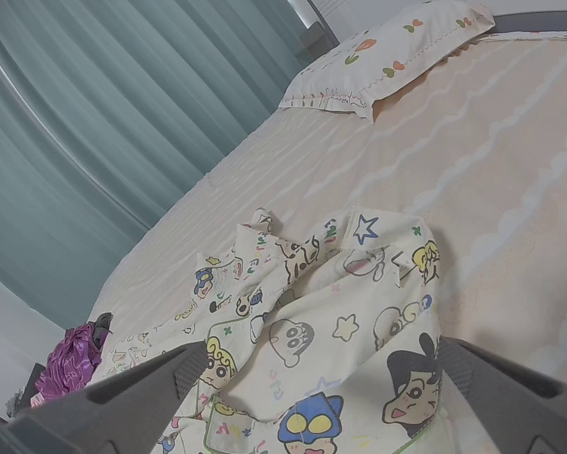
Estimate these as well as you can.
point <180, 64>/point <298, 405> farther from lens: point <180, 64>
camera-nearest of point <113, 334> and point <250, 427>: point <250, 427>
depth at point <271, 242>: 27 cm
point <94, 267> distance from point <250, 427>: 218 cm
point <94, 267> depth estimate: 172 cm
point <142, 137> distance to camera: 138 cm
